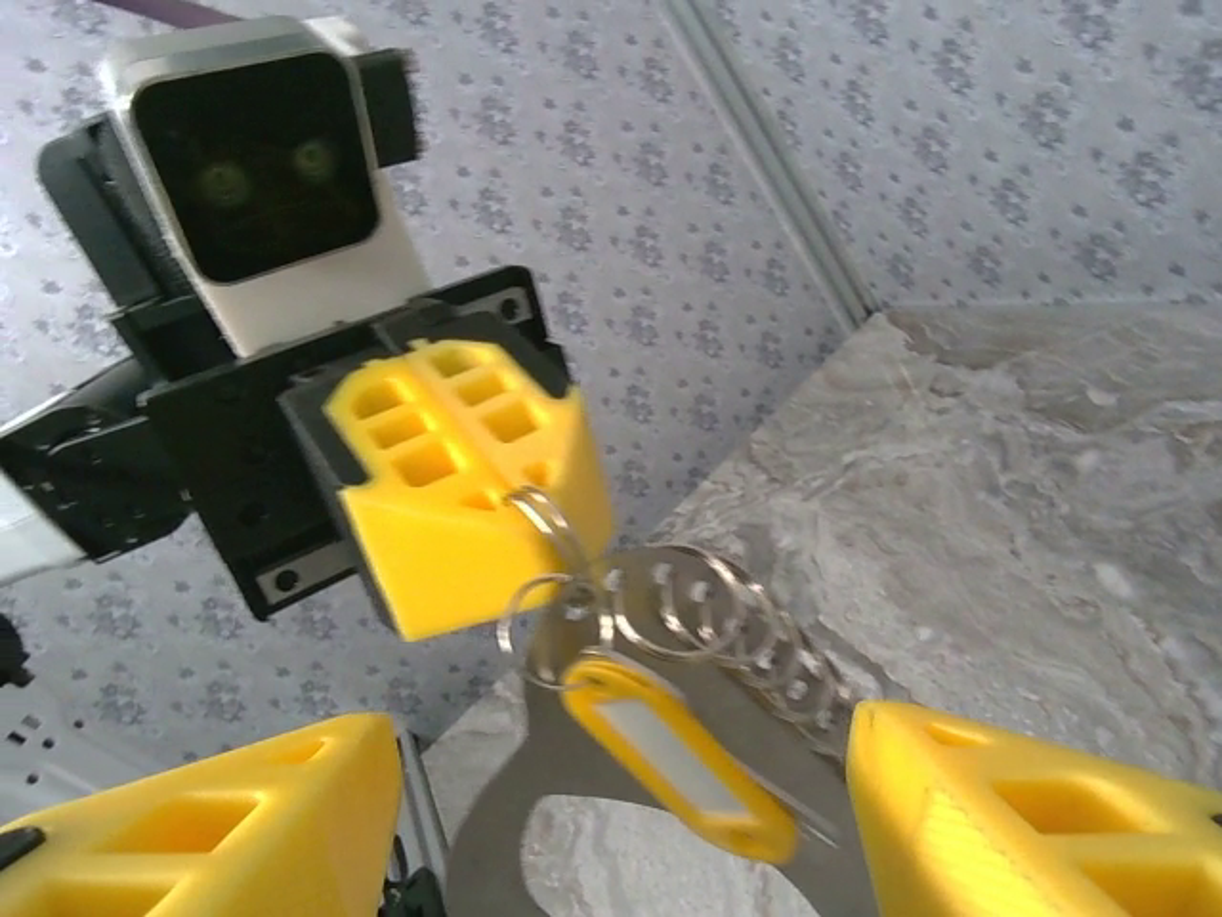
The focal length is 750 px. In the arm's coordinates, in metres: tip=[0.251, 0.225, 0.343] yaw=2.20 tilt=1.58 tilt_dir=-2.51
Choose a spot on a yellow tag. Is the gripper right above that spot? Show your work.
Yellow tag: at (678, 757)
Where the gripper would land: below the picture
Gap right in the picture ~ -0.007 m
Gap up in the picture ~ 0.024 m
Picture right, in the arm's axes = (cos(yaw), sin(yaw)) = (cos(2.20), sin(2.20)) = (-0.589, 0.808)
Picture up, in the arm's axes = (-sin(yaw), cos(yaw)) = (-0.808, -0.589)
Move = gap right * picture right + gap up * picture up = -0.007 * (-0.589, 0.808) + 0.024 * (-0.808, -0.589) = (-0.015, -0.020) m
New position = tip + move = (0.251, 0.225) + (-0.015, -0.020) = (0.236, 0.205) m
Length of the move = sqrt((-0.015)**2 + (-0.020)**2) = 0.025 m
Lined up (within 0.02 m)? 0.025 >= 0.02, so no
